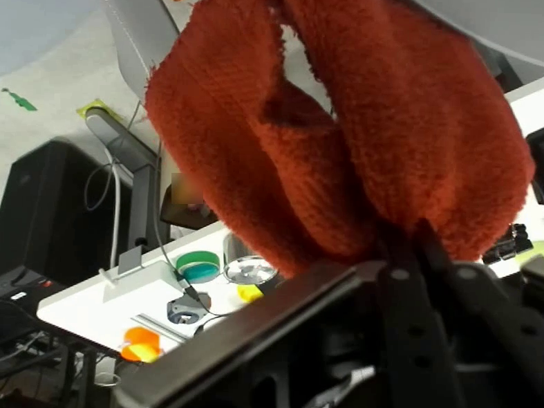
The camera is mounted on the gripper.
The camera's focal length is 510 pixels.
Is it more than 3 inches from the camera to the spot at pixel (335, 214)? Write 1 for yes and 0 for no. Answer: 1
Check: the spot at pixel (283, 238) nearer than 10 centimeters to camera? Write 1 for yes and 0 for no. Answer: 0
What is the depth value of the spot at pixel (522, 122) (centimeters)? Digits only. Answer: 74.3
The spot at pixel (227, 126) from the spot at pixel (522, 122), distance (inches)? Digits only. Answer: 27.7
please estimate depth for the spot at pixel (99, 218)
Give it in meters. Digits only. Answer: 1.497
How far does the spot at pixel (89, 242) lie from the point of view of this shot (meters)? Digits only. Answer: 1.427
